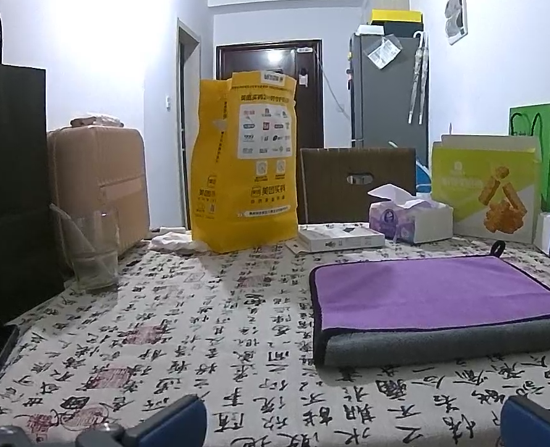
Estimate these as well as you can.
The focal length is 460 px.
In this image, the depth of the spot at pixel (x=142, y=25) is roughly two thousand nine hundred fifteen millimetres.
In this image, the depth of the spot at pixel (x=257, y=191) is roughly seven hundred ninety millimetres.
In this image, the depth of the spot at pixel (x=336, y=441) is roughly two hundred fifty-four millimetres.
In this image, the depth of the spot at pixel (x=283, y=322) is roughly four hundred fifty-seven millimetres.
